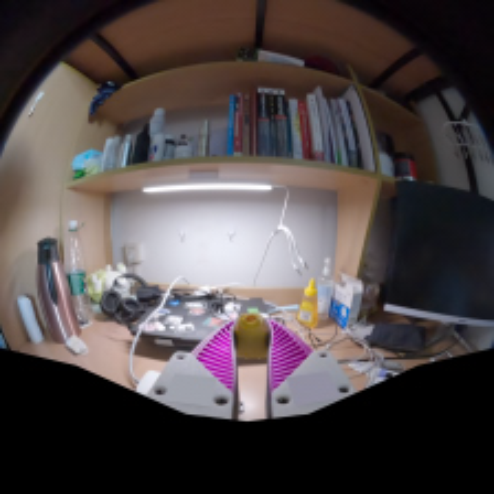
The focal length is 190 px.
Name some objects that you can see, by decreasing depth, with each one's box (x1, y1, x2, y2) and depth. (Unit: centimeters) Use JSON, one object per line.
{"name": "white cylindrical bottle", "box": [318, 258, 333, 320], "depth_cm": 58.4}
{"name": "yellow glue bottle", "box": [298, 278, 318, 329], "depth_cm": 52.6}
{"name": "black headphones", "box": [99, 273, 163, 324], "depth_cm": 46.3}
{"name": "book", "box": [289, 99, 304, 159], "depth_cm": 45.8}
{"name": "book", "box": [298, 101, 311, 161], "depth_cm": 45.5}
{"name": "book", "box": [256, 88, 271, 157], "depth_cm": 44.7}
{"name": "book", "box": [342, 86, 375, 172], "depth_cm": 41.4}
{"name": "book", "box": [307, 93, 324, 161], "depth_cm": 41.3}

